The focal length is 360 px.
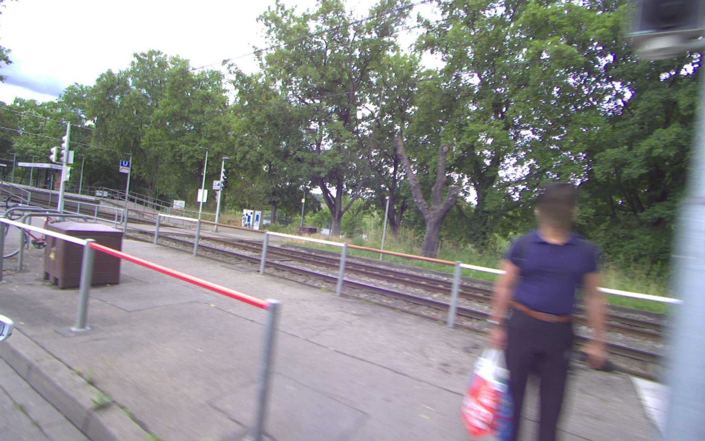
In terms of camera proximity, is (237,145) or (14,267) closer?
(14,267)

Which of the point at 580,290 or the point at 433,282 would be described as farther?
the point at 433,282

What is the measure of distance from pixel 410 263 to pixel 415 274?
865mm

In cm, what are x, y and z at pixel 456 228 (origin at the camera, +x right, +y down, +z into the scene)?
(591, -12, 2078)

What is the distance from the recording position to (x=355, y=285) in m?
9.20

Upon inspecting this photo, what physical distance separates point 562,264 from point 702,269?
761 millimetres

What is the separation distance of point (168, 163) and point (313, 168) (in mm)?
15986

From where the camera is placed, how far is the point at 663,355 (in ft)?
19.1

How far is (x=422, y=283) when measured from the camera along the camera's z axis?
1039cm

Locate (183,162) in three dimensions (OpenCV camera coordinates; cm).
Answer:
(-1374, -526, 2908)

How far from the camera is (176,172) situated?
3321 cm

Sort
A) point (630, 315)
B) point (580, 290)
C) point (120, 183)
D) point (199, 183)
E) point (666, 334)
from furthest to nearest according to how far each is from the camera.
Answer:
point (120, 183), point (199, 183), point (630, 315), point (666, 334), point (580, 290)

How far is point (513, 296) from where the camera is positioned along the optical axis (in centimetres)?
236

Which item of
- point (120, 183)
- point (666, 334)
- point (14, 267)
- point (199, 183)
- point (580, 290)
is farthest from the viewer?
point (120, 183)

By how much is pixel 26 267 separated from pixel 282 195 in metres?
21.2

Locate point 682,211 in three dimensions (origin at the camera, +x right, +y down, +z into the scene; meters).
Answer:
(12.26, -0.69, 13.55)

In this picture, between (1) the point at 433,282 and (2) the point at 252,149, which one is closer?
(1) the point at 433,282

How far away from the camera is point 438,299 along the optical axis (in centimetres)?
885

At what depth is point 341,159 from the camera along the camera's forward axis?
1869 cm

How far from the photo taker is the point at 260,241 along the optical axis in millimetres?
17892

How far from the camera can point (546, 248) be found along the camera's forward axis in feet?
7.29

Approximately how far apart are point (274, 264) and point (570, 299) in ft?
31.6

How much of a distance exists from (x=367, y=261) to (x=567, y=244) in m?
12.2
